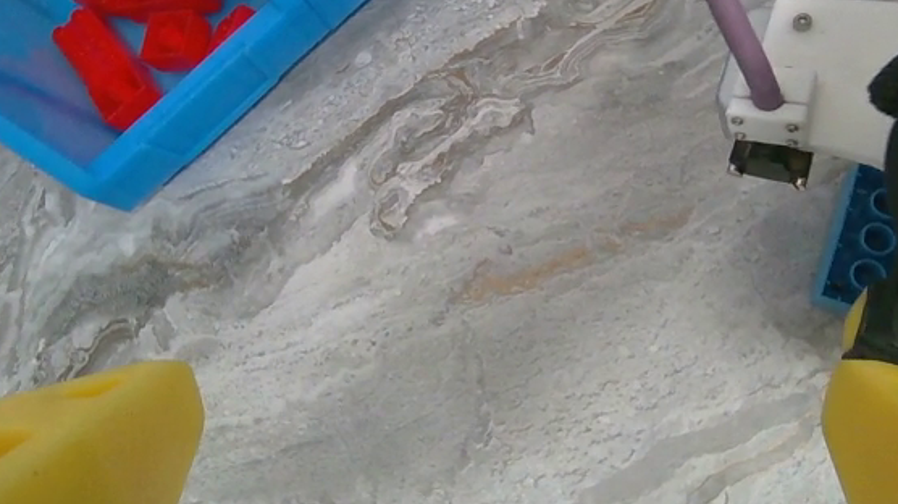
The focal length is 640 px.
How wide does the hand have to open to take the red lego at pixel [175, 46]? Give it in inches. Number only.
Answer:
1.5
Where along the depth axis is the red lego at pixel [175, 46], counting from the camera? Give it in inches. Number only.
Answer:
15.2
